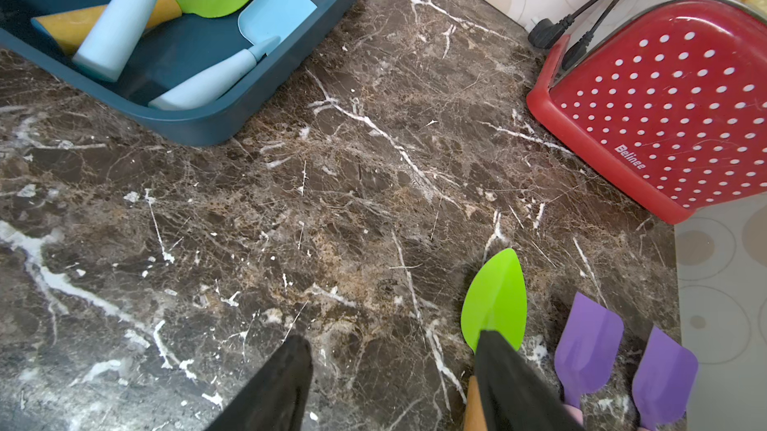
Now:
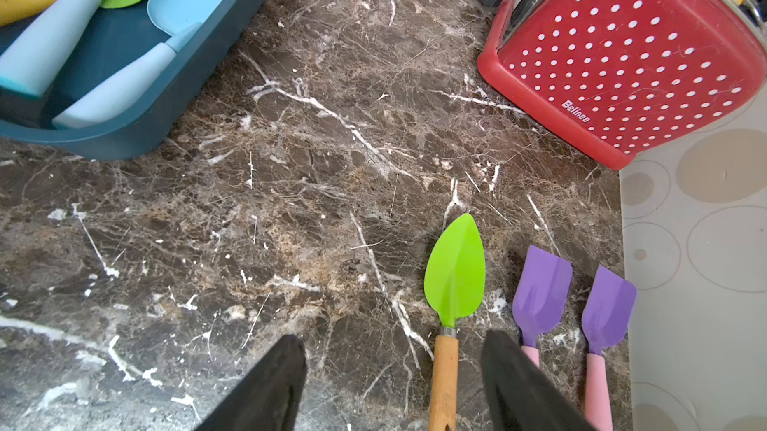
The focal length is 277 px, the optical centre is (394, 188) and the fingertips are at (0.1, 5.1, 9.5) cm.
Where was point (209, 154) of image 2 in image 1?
[268, 158]
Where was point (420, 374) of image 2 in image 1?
[450, 416]
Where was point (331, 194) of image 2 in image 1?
[375, 210]
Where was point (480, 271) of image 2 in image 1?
[520, 312]
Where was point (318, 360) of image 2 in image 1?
[346, 380]
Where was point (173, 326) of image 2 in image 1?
[214, 319]
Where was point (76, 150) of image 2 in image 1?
[163, 131]
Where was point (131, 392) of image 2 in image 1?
[167, 381]
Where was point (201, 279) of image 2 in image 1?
[245, 277]
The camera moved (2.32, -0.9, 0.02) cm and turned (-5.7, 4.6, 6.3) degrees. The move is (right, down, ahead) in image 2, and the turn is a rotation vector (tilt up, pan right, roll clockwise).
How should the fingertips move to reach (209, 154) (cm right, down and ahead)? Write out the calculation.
Match in image 1: (268, 158)
Lens distortion: small
Corrected for the turn = (268, 158) rotated by (5.7, -4.6, -6.3) degrees = (234, 144)
Disparity in x = 234 - 209 = 25 px
Pixels from centre = 234 - 394 = -160 px
Depth = (focal length * move right - pixels from centre * move ahead) / disparity = (277 * 2.32 - (-160) * 0.02) / 25 = (642.64 - (-3.2)) / 25 = 645.84 / 25 = 25.8 cm
Right of the camera ≈ -17.2 cm
Down from the camera ≈ -3.0 cm
Offset = (right, down, depth) - fingertips = (-17.2, -3.0, 25.8) - (0.1, 5.1, 9.5) = (-17.3, -8.1, 16.3) cm
Between the fingers? no
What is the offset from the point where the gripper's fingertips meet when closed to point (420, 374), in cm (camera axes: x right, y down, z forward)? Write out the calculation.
Match in image 1: (450, 416)
Lens distortion: small
Corrected for the turn = (450, 416) rotated by (5.7, -4.6, -6.3) degrees = (445, 365)
Disparity in x = 445 - 420 = 25 px
Pixels from centre = 445 - 394 = 51 px
Depth = (focal length * move right - pixels from centre * move ahead) / disparity = (277 * 2.32 - 51 * 0.02) / 25 = (642.64 - 1.02) / 25 = 641.62 / 25 = 25.7 cm
Right of the camera ≈ 2.4 cm
Down from the camera ≈ 16.1 cm
Offset = (right, down, depth) - fingertips = (2.4, 16.1, 25.7) - (0.1, 5.1, 9.5) = (2.3, 11.0, 16.2) cm
Between the fingers? no
